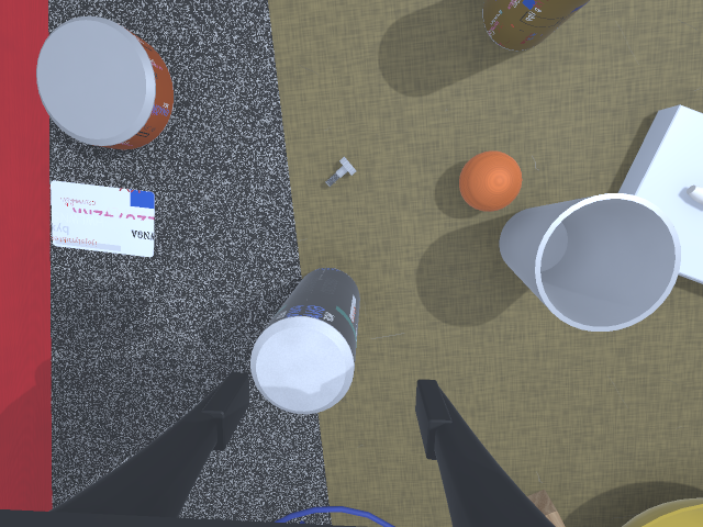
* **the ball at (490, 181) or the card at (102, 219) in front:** The ball
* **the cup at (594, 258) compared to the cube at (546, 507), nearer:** The cup
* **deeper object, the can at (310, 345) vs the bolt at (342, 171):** The bolt
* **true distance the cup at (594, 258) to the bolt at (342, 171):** 19.1 cm
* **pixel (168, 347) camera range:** 34.2 cm
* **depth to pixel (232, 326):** 33.6 cm
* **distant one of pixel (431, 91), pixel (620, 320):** Pixel (431, 91)
